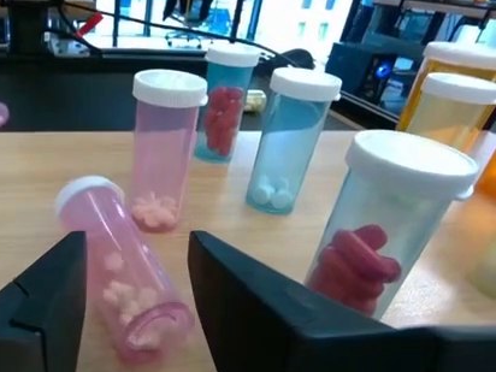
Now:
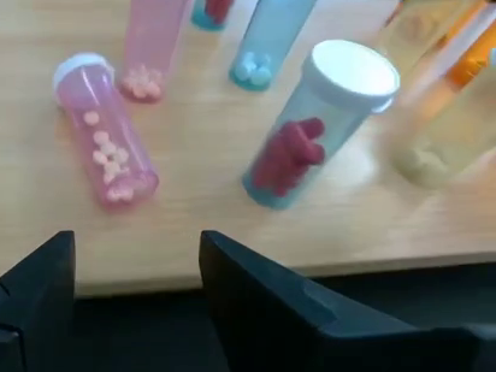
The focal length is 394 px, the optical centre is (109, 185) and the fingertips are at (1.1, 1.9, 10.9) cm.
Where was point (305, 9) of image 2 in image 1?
[314, 132]
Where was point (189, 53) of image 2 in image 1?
[198, 184]
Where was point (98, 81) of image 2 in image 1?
[106, 203]
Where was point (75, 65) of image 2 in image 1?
[80, 187]
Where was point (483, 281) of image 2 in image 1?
out of view
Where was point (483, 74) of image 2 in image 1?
out of view
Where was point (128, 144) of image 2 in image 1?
[147, 274]
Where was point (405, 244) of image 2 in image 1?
out of view
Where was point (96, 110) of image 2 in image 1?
[107, 236]
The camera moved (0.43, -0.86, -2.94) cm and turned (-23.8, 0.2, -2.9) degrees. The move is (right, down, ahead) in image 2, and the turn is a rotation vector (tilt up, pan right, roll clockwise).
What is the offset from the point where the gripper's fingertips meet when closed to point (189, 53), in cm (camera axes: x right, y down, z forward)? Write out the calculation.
Same point in image 1: (198, 184)
Lens distortion: small
Without the rotation = (198, 184) rotated by (23.8, -0.2, 2.9) degrees = (209, 15)
Disparity in y = 15 - 53 = -38 px
Pixels from centre = 15 - 185 = -170 px
Depth = (focal length · move down - pixels from centre · move ahead) / disparity = (394 · (-0.86) - (-170) · (-2.94)) / (-38) = (-338.84 - 499.8) / (-38) = -838.64 / (-38) = 22.1 cm
Right of the camera = (x - centre x) · depth / focal length = (189 - 109) · 22.1 / 394 = 4.5 cm
Down from the camera = (y - centre y) · depth / focal length = (53 - 185) · 22.1 / 394 = -7.4 cm
From the fingertips = (right, down, depth) - fingertips = (4.5, -7.4, 22.1) - (1.1, 1.9, 10.9) = (3.4, -9.3, 11.2) cm
Between the fingers? no
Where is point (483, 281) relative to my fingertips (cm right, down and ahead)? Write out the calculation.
Same point in image 1: out of view, so can't triangulate
Depth ≈ 18.3 cm
Right of the camera ≈ 17.6 cm
Down from the camera ≈ 4.5 cm
From the fingertips = (right, down, depth) - fingertips = (17.6, 4.5, 18.3) - (1.1, 1.9, 10.9) = (16.5, 2.6, 7.4) cm
Between the fingers? no
